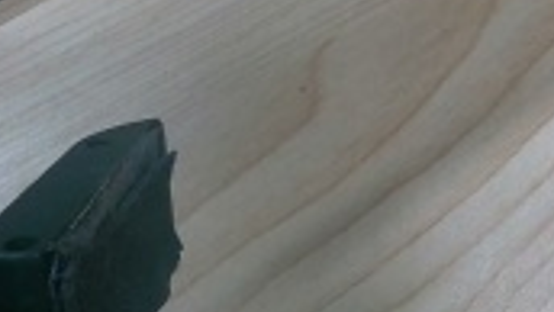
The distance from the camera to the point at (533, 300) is 14.2 cm.
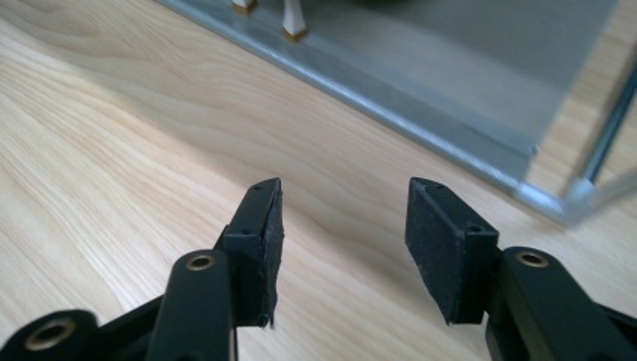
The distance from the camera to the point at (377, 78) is 22.7 cm.
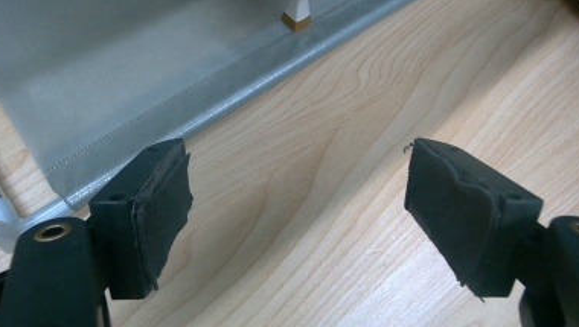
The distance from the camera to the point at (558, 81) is 24.8 cm.
